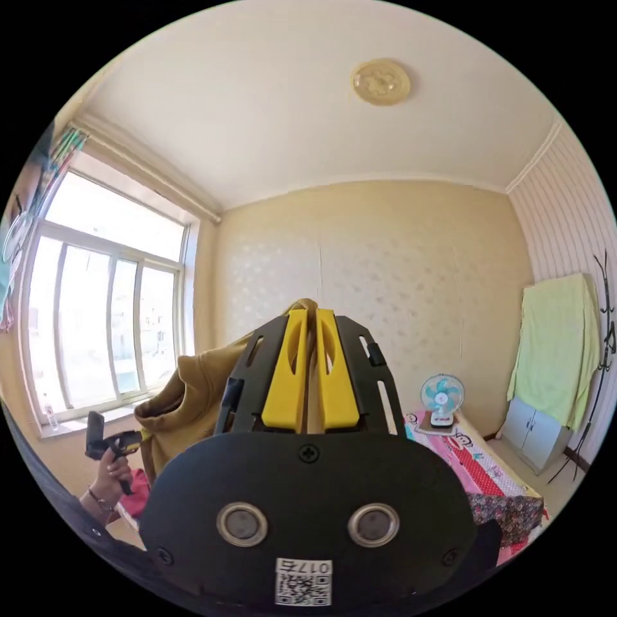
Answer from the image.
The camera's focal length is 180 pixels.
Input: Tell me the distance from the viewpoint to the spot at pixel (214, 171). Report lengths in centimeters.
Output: Roughly 141.6 cm.
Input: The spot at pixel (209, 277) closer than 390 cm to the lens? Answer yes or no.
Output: Yes.
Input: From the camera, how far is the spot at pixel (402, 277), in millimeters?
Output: 1482 mm from the camera.
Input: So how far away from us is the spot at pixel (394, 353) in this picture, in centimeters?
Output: I'd estimate 147.4 cm.
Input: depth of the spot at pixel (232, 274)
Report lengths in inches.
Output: The spot at pixel (232, 274) sits about 79.3 in away.
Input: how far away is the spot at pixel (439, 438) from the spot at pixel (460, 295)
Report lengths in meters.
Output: Estimated: 1.219 m.
